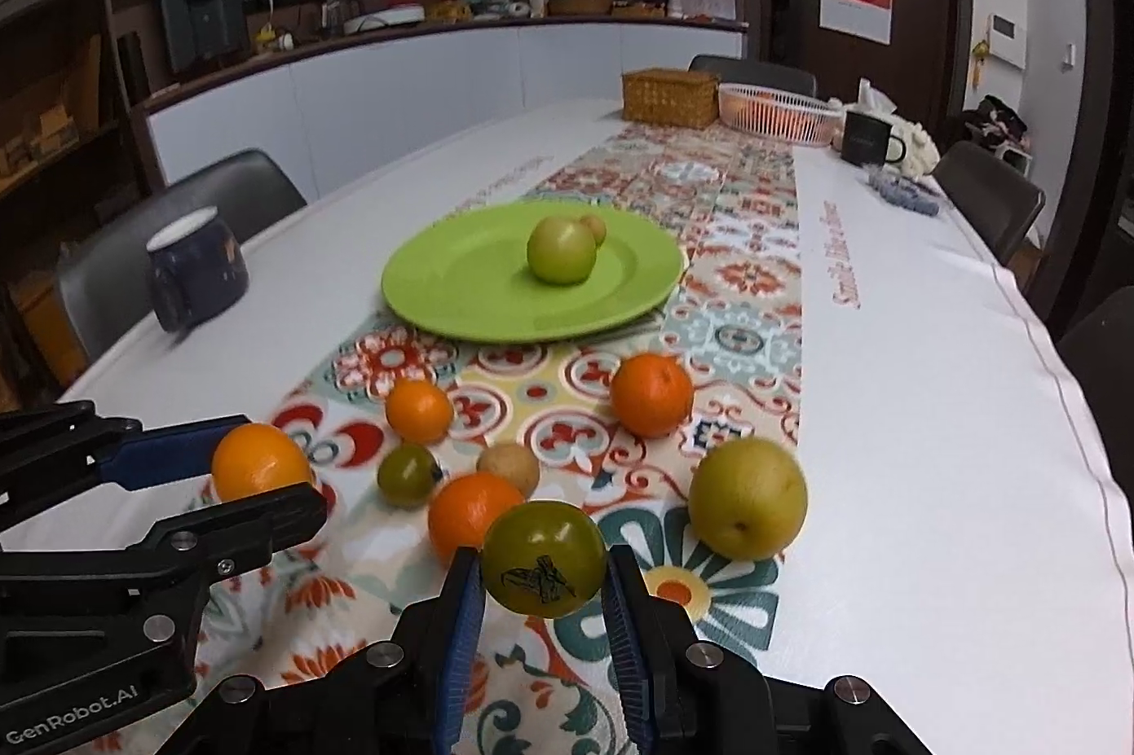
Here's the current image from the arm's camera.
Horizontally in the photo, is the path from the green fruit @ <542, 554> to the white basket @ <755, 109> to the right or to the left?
right

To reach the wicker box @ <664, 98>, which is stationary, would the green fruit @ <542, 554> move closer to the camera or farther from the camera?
farther

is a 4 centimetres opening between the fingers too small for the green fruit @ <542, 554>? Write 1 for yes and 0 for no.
0

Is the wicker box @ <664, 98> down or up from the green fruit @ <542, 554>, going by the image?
up

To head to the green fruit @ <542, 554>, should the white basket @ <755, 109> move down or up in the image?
down

